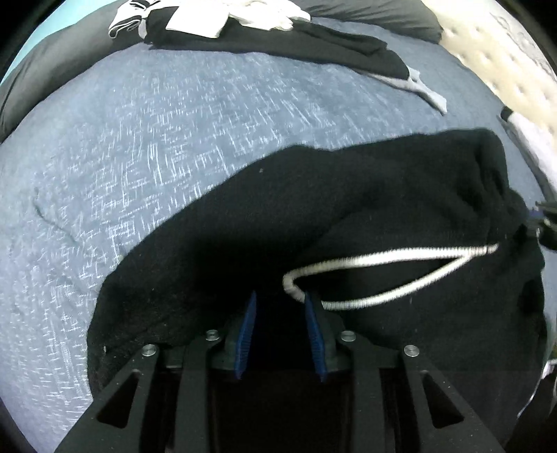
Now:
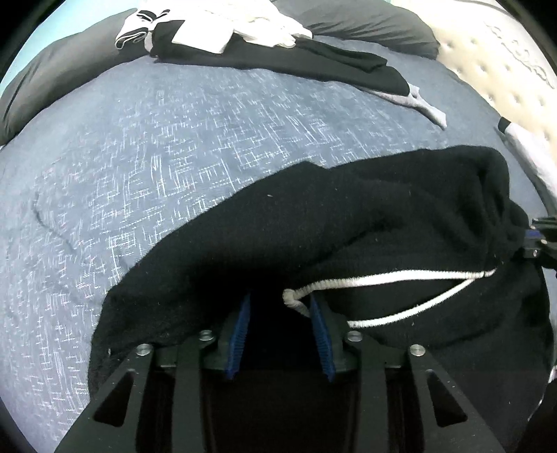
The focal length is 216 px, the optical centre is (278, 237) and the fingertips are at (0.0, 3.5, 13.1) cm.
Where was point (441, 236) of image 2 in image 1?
[439, 213]
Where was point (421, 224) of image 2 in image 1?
[416, 203]
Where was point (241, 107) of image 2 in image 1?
[236, 93]
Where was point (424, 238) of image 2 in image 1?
[420, 216]
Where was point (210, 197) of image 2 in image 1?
[206, 183]
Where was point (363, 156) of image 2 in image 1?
[358, 141]
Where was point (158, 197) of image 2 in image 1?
[156, 186]
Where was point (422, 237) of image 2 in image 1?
[418, 215]
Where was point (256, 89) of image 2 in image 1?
[252, 73]
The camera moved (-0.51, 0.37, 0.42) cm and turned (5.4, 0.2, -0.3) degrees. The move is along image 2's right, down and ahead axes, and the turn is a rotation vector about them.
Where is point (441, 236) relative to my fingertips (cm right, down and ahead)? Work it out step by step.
Match in image 1: (439, 213)
Lens distortion: too large to triangulate
Depth ≈ 14.1 cm
Right of the camera ≈ 13.6 cm
Down from the camera ≈ -0.1 cm
Offset = (right, down, depth) - fingertips = (13.6, -0.1, 14.1) - (0.0, 3.5, 13.1) = (13.6, -3.6, 1.0) cm
Is that point where the fingertips would close? no
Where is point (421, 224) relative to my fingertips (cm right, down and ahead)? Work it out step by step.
Match in image 1: (416, 203)
Lens distortion: too large to triangulate
Depth ≈ 14.3 cm
Right of the camera ≈ 11.3 cm
Down from the camera ≈ -1.0 cm
Offset = (right, down, depth) - fingertips = (11.3, -1.0, 14.3) - (0.0, 3.5, 13.1) = (11.3, -4.5, 1.2) cm
Is that point where the fingertips would close? no
